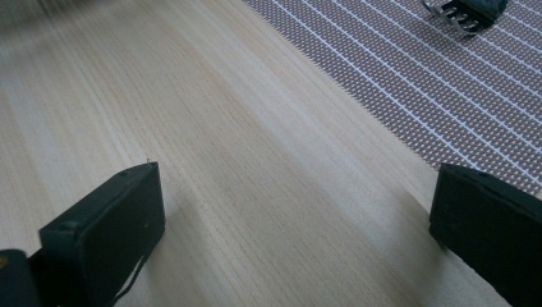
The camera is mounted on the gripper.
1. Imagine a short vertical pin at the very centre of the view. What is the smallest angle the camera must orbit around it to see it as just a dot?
26 degrees.
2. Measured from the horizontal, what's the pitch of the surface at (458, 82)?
0 degrees.
